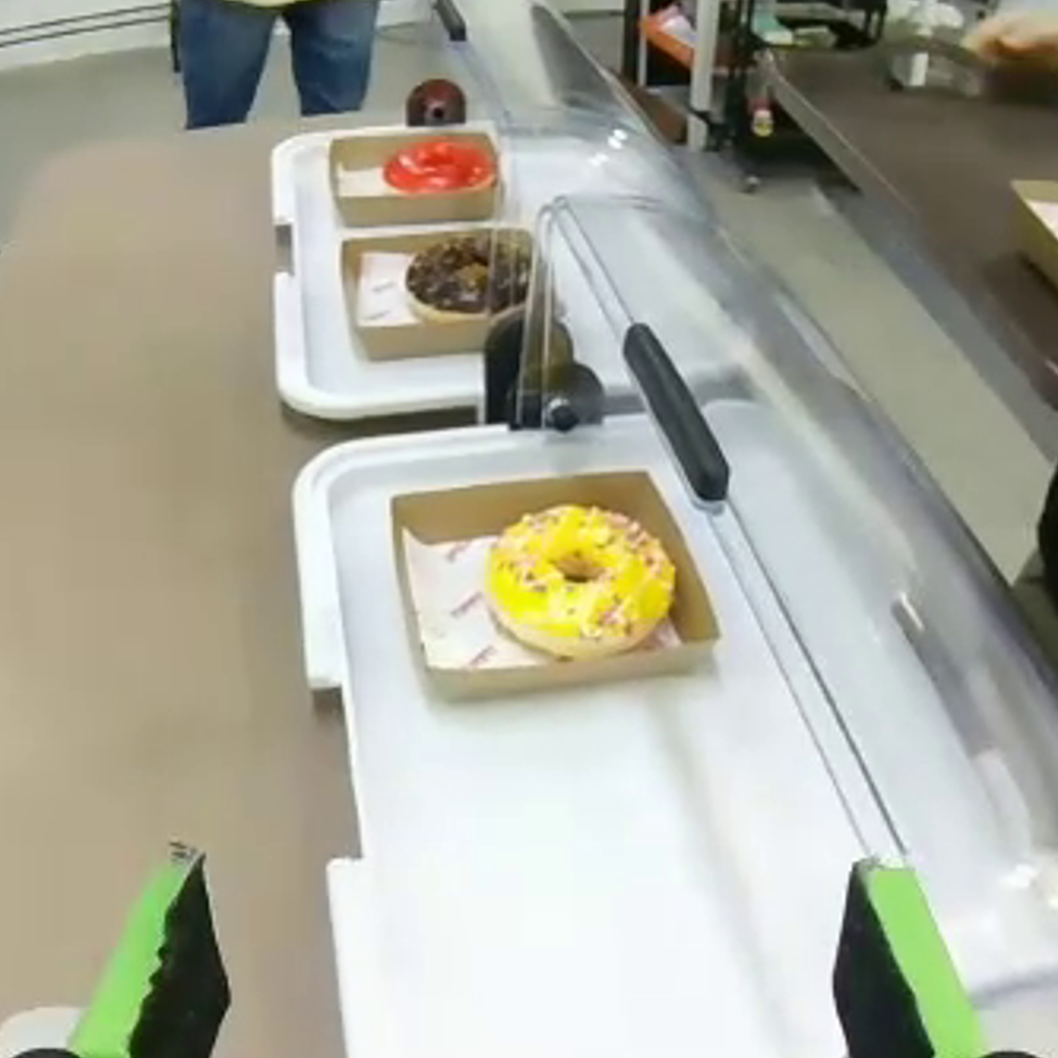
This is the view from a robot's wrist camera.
Query: check: width of the yellow donut located at column 581, row 587 < 0.05 meters? Reply YES or NO.
Result: NO
Query: Depth-wise, which is further back, the yellow donut located at column 581, row 587 or the cardboard tray located at column 369, row 210?
Result: the cardboard tray
Query: Please report the distance between the lens and the cardboard box located at column 448, row 511.
Result: 0.614 meters
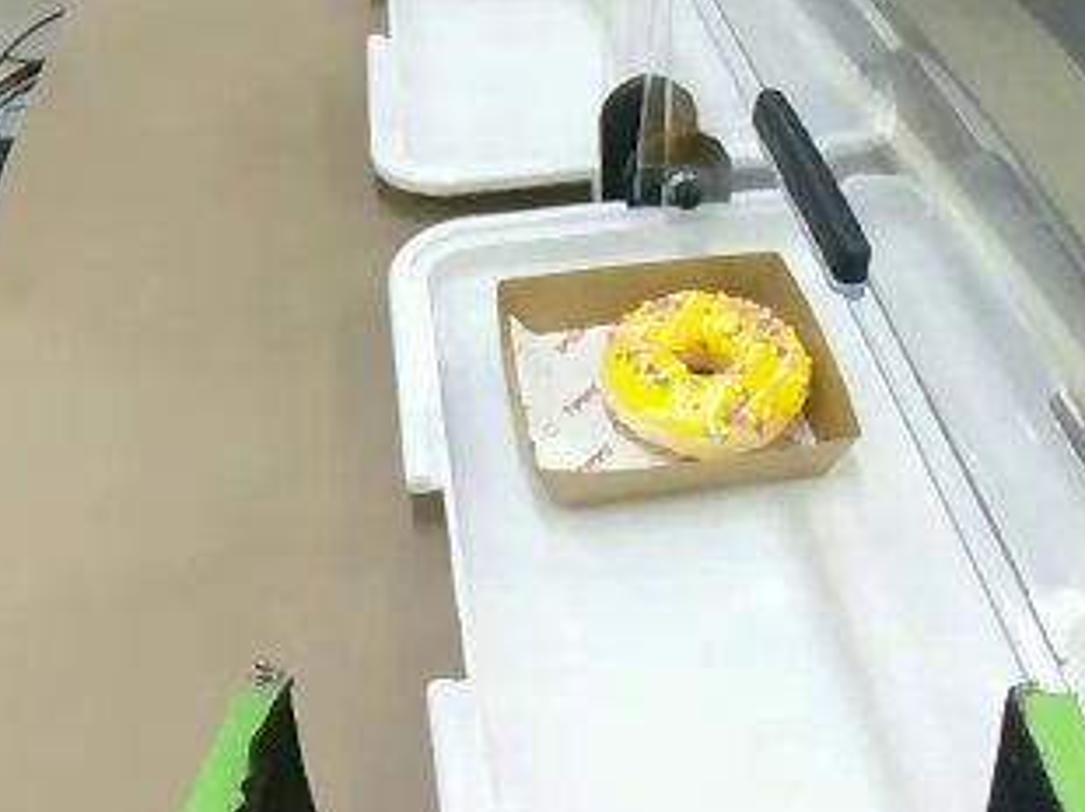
Query: Please report the distance between the lens and the yellow donut located at column 708, row 376.
Result: 0.570 meters
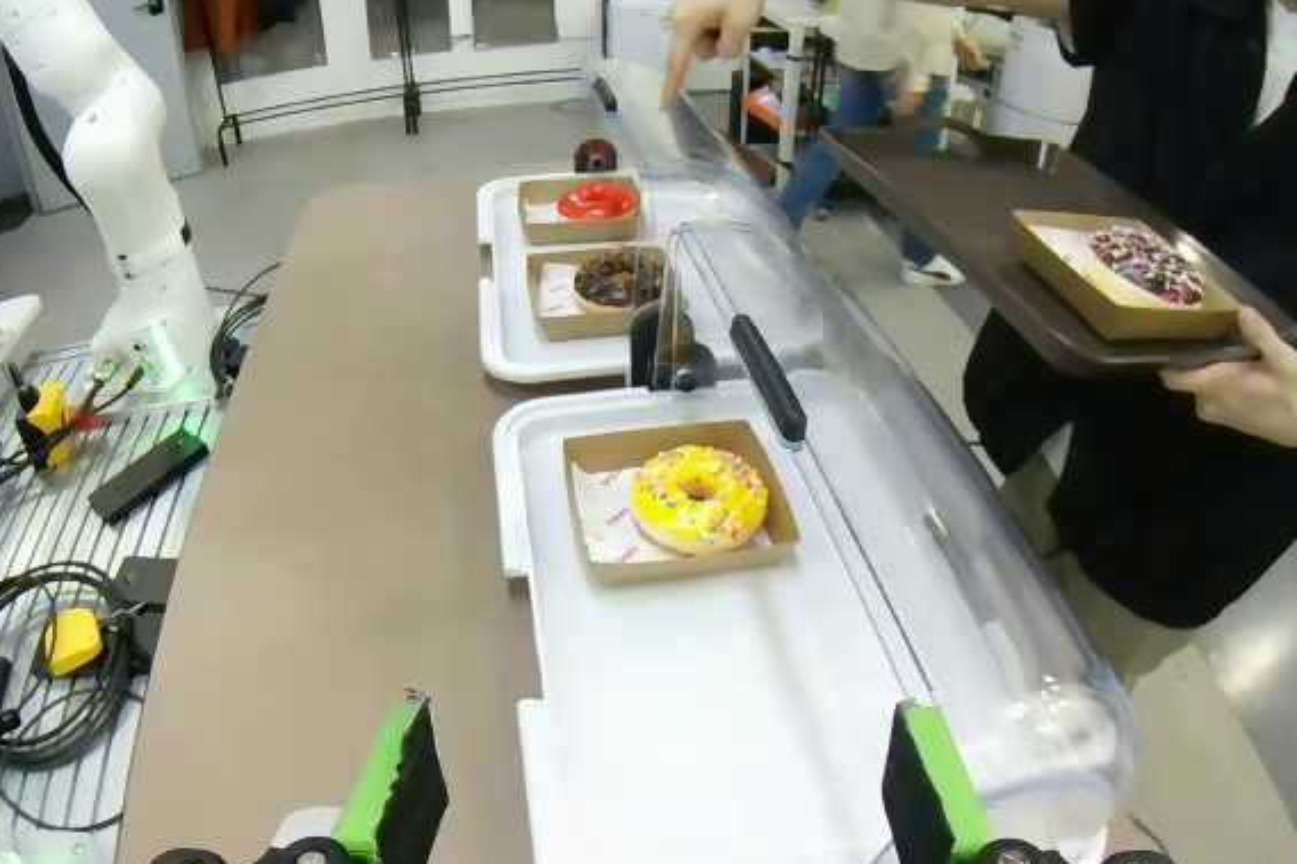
Query: Please report the distance between the lens and the yellow donut located at column 700, row 500.
Result: 0.569 meters
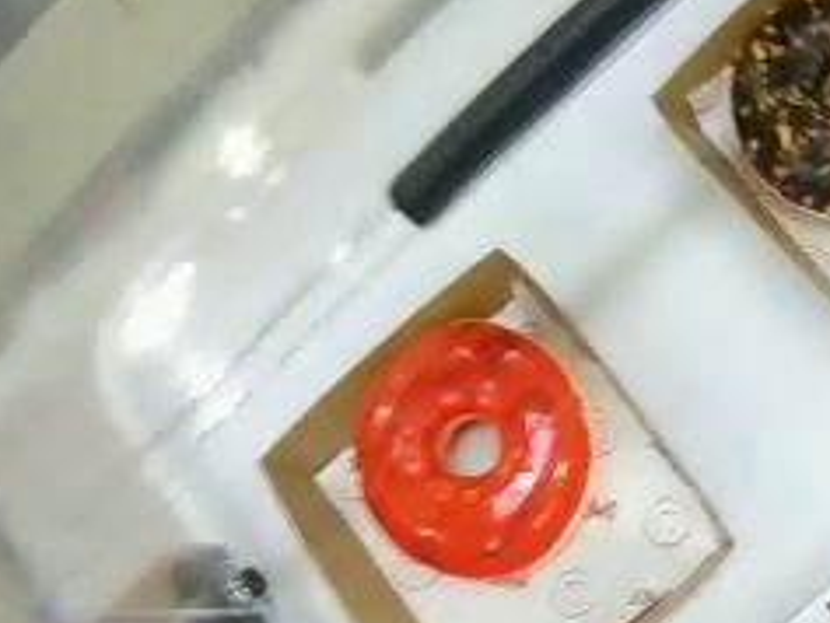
Query: Please report the distance between the lens and the red donut located at column 492, row 523.
Result: 0.449 meters
